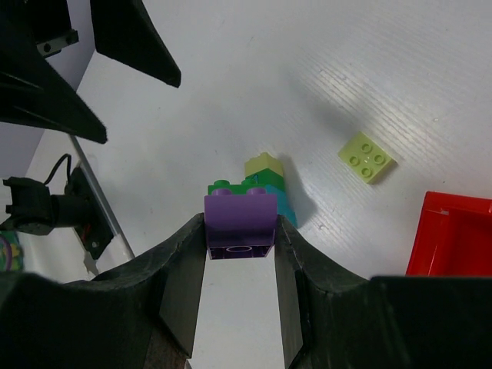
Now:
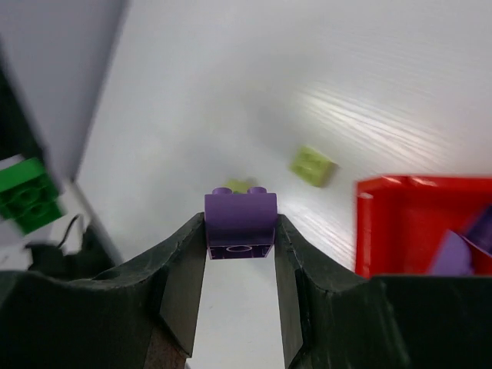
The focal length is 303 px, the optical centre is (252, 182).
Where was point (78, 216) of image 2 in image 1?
[65, 156]
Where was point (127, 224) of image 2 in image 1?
[124, 176]
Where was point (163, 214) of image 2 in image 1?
[169, 174]
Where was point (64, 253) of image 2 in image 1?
[49, 192]
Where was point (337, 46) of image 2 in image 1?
[429, 20]
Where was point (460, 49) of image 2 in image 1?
out of view
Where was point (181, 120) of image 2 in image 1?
[206, 70]
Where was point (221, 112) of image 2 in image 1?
[260, 71]
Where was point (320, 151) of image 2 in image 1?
[380, 143]
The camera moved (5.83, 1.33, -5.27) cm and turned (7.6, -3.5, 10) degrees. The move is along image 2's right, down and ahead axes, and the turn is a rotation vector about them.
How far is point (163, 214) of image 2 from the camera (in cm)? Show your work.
Same point in image 1: (169, 174)
Lens distortion: small
Without the rotation = (169, 174) rotated by (-7.6, 3.5, -10) degrees = (191, 227)
Disparity in x = 191 - 163 = 28 px
Pixels from centre = 191 - 252 = -61 px
Depth = (focal length * move right - pixels from centre * move ahead) / disparity = (303 * 5.83 - (-61) * (-5.27)) / 28 = (1766.49 - 321.47) / 28 = 1445.02 / 28 = 51.6 cm
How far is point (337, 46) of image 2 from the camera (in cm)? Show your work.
Same point in image 1: (429, 20)
Lens distortion: small
Without the rotation = (429, 20) rotated by (-7.6, 3.5, -10) degrees = (415, 36)
Disparity in x = 415 - 337 = 78 px
Pixels from centre = 415 - 252 = 163 px
Depth = (focal length * move right - pixels from centre * move ahead) / disparity = (303 * 5.83 - 163 * (-5.27)) / 78 = (1766.49 - (-859.01)) / 78 = 2625.5 / 78 = 33.7 cm
